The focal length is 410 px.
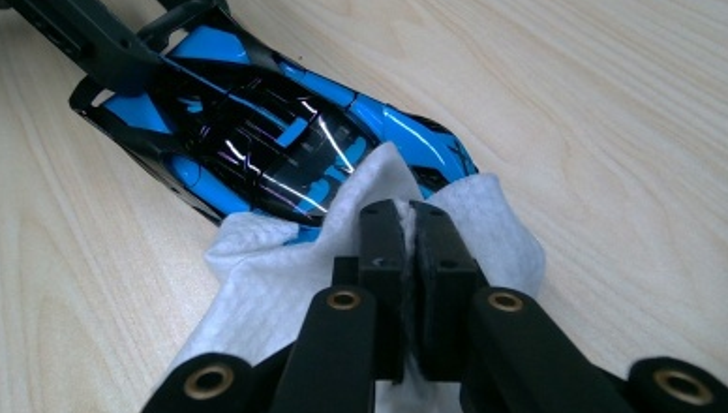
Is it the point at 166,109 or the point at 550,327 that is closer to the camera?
the point at 550,327

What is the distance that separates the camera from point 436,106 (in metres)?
0.17

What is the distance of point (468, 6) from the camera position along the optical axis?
0.20 metres

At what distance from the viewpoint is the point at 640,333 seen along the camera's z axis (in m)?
0.12

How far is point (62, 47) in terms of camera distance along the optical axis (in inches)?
5.09

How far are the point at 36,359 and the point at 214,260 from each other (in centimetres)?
8.3

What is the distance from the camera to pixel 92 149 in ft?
0.57

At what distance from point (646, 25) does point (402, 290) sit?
185 mm

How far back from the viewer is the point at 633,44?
0.575ft

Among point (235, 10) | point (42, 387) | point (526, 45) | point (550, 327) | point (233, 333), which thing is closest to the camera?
point (550, 327)

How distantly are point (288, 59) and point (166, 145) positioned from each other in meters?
0.05

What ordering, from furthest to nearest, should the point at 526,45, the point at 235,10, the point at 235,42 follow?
the point at 235,10, the point at 526,45, the point at 235,42

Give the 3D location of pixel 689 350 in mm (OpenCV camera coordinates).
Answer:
(92, 40, 115)

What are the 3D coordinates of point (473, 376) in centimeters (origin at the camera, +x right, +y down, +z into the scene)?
(1.9, 2.9, 7.0)

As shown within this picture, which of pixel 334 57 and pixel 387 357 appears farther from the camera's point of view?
pixel 334 57

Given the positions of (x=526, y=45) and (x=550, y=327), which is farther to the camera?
(x=526, y=45)

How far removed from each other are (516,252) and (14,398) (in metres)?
0.16

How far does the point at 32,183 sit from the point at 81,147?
0.02 m

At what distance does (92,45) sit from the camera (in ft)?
0.42

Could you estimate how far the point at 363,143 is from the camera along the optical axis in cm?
13.0

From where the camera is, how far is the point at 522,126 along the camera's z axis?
159 mm

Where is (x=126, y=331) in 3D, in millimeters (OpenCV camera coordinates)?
(-78, 41, 133)

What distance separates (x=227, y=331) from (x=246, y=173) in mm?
55
